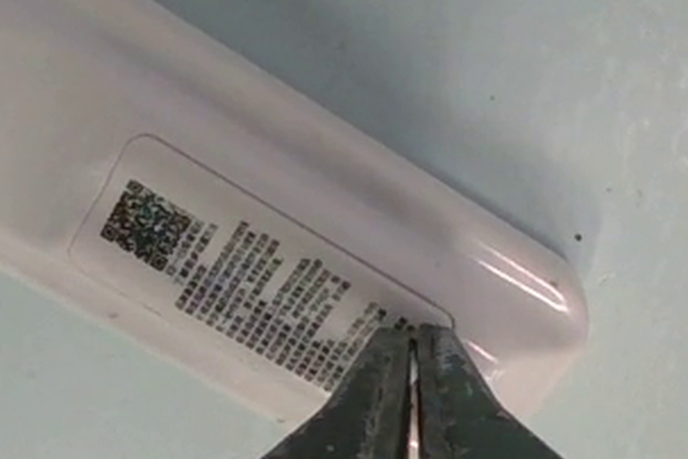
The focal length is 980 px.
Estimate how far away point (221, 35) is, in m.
0.15
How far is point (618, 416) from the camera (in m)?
0.18
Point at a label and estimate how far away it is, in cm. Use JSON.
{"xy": [182, 239], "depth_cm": 14.4}
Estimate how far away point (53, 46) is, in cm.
13.6
